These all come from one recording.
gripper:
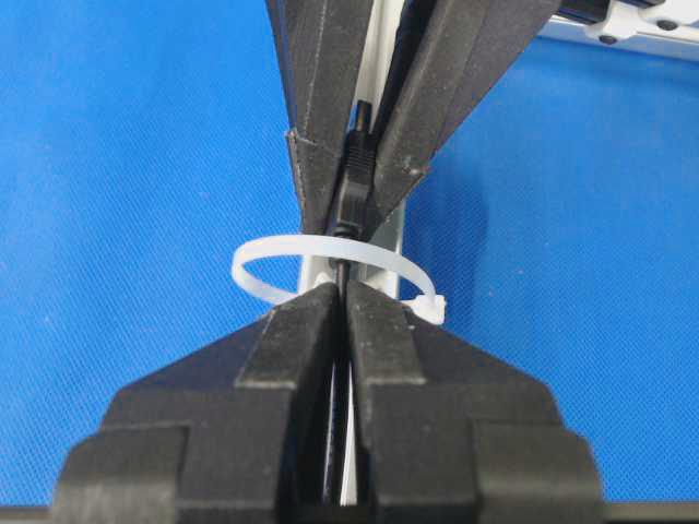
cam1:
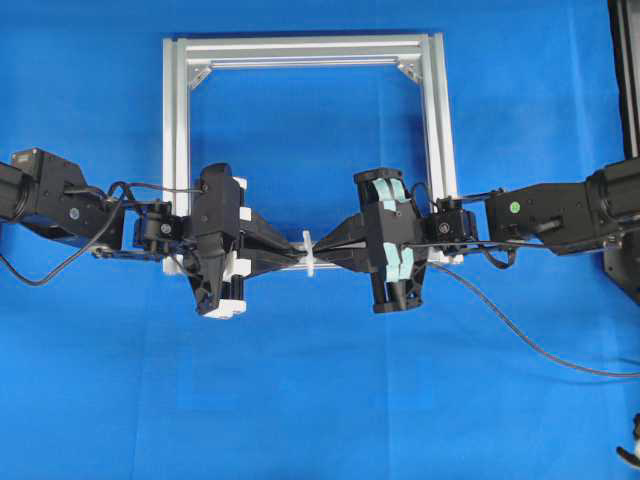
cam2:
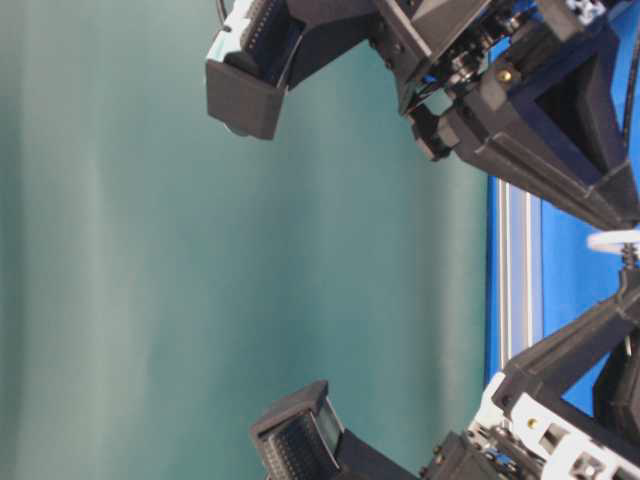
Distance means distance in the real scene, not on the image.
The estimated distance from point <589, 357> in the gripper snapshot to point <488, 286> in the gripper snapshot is 0.040m.
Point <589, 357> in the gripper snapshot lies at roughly 0.235m from the camera.
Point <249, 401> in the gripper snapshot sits 0.080m from the camera.
